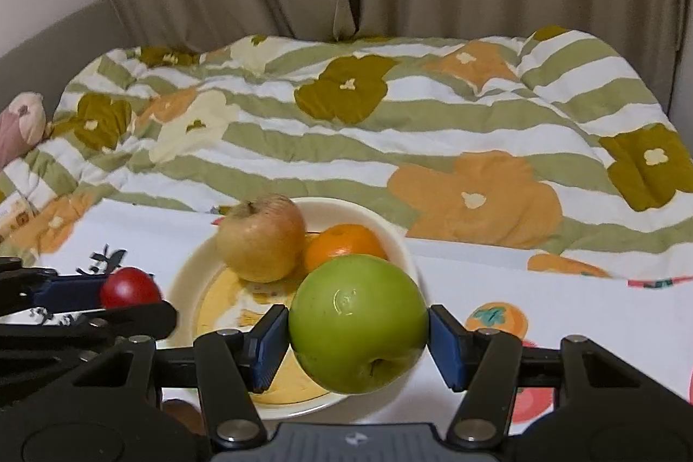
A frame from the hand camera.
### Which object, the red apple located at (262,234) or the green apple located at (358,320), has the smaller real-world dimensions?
The green apple.

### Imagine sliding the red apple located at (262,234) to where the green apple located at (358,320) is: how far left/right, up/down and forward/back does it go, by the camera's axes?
0.069 meters right, 0.018 meters down, 0.173 meters back.

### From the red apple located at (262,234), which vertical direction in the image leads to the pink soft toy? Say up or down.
Up.

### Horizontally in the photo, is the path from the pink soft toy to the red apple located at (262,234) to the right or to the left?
Right.

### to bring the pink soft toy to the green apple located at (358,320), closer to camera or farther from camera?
Closer.

